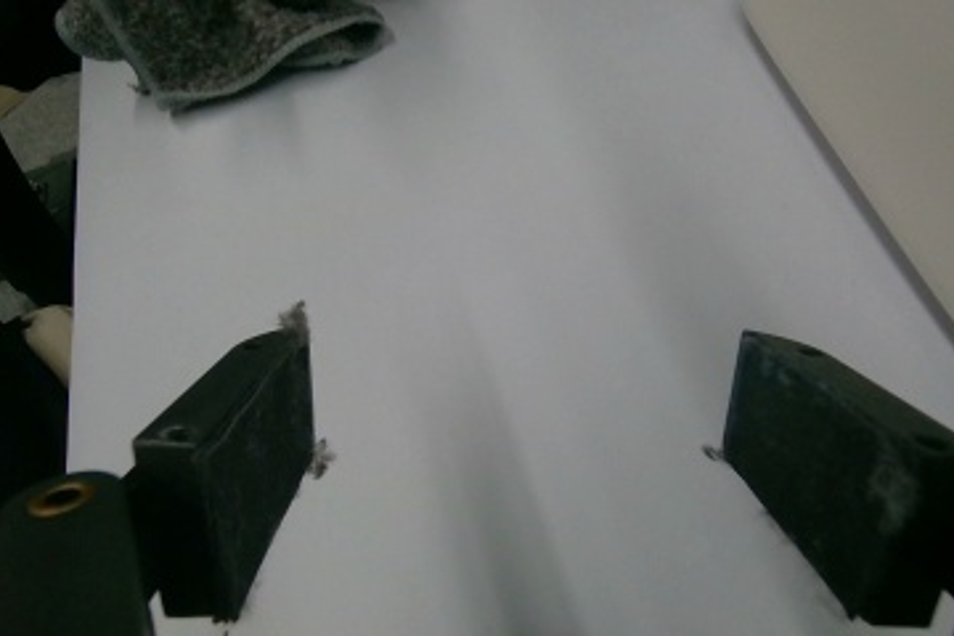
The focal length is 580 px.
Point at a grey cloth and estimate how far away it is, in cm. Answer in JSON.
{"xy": [200, 46], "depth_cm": 28.1}
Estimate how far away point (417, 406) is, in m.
0.200
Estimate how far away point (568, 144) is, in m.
0.249
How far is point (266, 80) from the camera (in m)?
0.299
